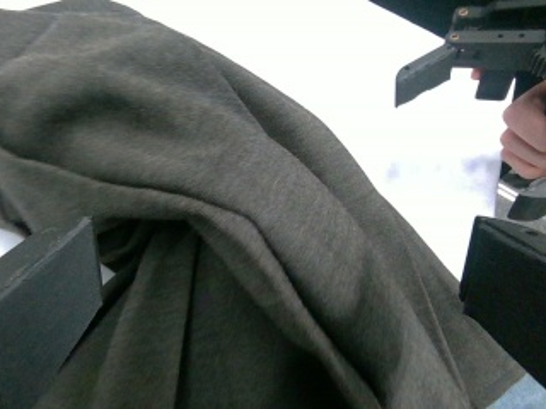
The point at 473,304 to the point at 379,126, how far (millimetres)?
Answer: 259 mm
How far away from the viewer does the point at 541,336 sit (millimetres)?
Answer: 73 mm
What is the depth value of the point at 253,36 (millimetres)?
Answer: 337 mm
